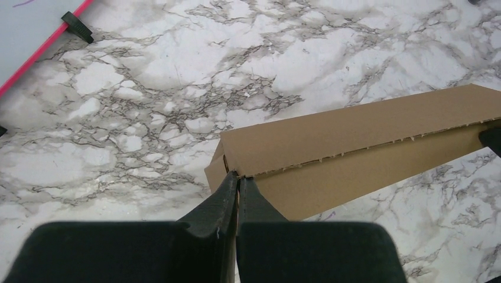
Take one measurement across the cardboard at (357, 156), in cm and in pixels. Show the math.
True span ≈ 7.3 cm
Endpoints: (348, 107), (364, 194)
Apparent span = √((364 − 348)² + (194 − 107)²) = 88 px
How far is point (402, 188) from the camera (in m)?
0.428
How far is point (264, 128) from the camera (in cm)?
19.5
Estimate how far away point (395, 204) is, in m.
0.420
